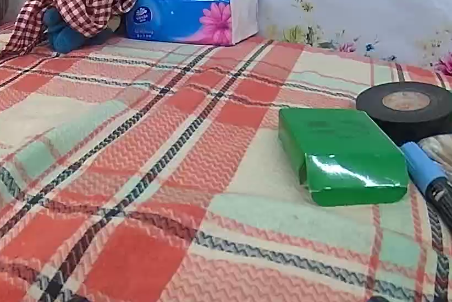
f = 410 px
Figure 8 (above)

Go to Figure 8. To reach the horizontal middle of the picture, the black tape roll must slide left.
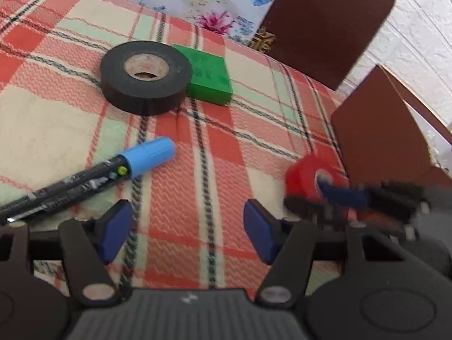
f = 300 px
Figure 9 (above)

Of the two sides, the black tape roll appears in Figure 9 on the left.
